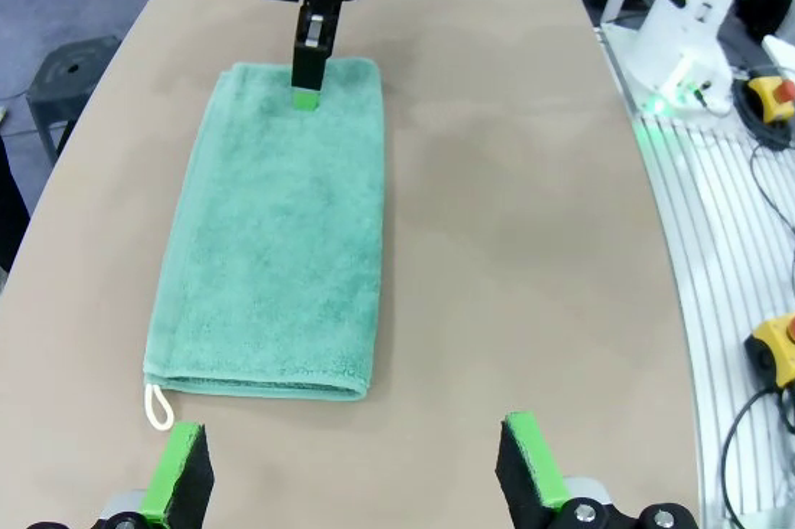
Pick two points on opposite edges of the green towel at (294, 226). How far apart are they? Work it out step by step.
Real span ≈ 17.6 cm
Opposite edges: (175, 218), (381, 233)
Span in the image = √((381 - 175)² + (233 - 218)²) = 207 px
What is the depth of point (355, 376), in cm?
36.1
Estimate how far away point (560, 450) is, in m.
0.34
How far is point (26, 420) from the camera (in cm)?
34.9
